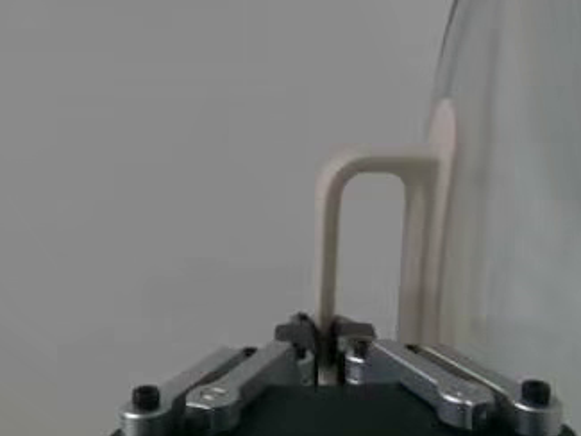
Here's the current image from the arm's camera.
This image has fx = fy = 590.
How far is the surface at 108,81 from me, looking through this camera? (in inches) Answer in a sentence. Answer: Relative to the camera, the surface at 108,81 sits at a depth of 23.1 inches.
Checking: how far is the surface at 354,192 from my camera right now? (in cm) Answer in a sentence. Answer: Looking through the camera, the surface at 354,192 is about 59.2 centimeters away.
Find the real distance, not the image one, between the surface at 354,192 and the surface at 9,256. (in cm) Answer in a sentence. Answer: The Euclidean distance from the surface at 354,192 to the surface at 9,256 measures 37.1 centimeters.
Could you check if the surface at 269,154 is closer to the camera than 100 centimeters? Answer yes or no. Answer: Yes
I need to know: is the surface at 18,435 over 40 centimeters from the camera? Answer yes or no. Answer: Yes
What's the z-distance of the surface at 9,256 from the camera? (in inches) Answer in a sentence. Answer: The surface at 9,256 sits 24.6 inches from the camera.
